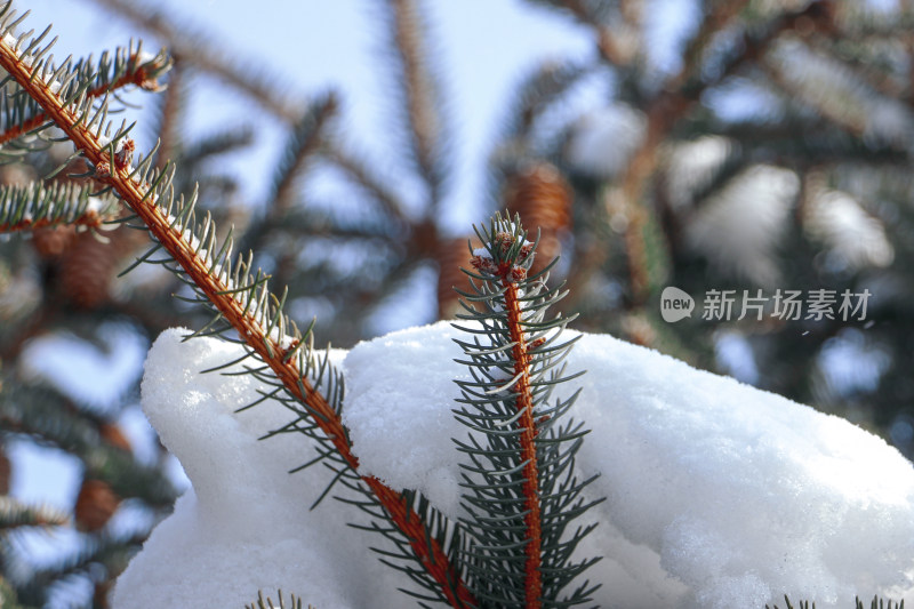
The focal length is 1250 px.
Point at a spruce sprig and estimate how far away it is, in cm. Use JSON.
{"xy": [520, 433], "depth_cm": 39.8}
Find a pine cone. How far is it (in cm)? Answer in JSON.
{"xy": [540, 207], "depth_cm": 66.2}
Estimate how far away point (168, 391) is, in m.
0.44
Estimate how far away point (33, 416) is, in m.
0.63
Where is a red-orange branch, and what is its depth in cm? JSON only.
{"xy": [527, 448], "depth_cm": 40.2}
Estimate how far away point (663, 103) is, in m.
0.72
